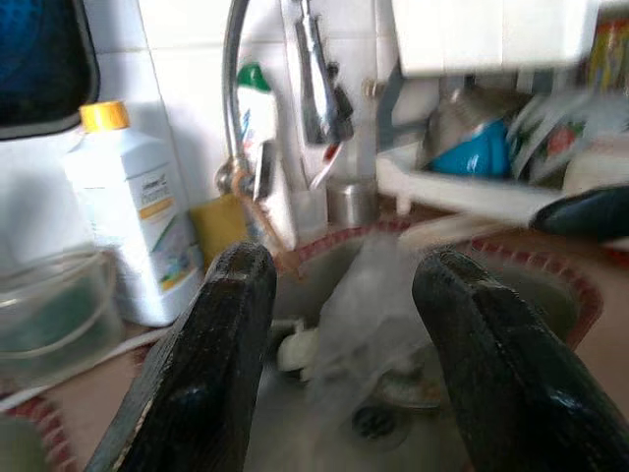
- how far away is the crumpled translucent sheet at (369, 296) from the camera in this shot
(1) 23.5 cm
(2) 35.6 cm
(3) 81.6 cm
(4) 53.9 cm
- (4) 53.9 cm
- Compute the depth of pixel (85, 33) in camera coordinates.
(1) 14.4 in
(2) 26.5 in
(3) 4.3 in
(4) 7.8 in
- (1) 14.4 in
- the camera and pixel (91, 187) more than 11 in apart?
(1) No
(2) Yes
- (2) Yes
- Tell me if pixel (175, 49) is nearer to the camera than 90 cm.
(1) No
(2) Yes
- (2) Yes
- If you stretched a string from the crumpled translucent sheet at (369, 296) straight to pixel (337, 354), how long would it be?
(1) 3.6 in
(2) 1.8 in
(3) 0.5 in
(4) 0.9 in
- (1) 3.6 in
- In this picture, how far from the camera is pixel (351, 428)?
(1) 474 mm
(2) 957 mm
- (1) 474 mm
